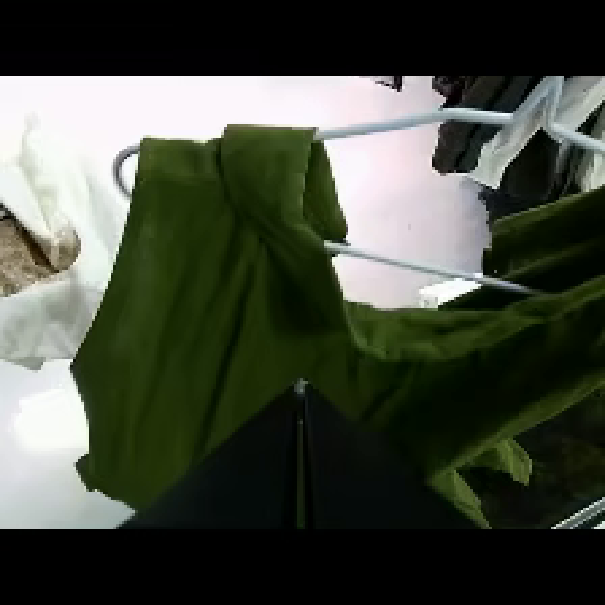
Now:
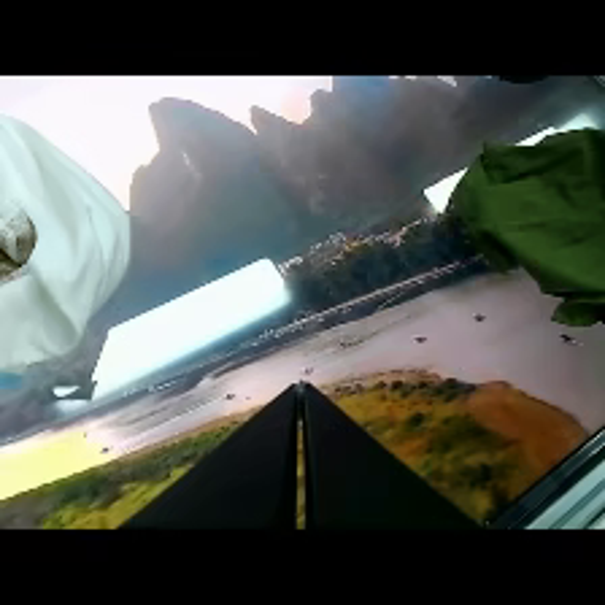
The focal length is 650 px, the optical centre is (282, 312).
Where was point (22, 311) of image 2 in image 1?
[54, 312]
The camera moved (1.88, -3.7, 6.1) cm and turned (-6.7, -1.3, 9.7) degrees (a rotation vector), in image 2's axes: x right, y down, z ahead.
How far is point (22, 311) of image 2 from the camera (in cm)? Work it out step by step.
Match in image 1: (54, 312)
Lens distortion: small
Without the rotation = (54, 312) rotated by (6.7, 1.3, -9.7) degrees = (66, 273)
Disparity in x = 66 − 22 = 44 px
Pixels from centre = 66 − 282 = -216 px
Depth = (focal length × move right − pixels from centre × move ahead) / disparity = (650 × 1.88 − (-216) × 6.1) / 44 = (1222 − (-1317.6)) / 44 = 2539.6 / 44 = 57.7 cm
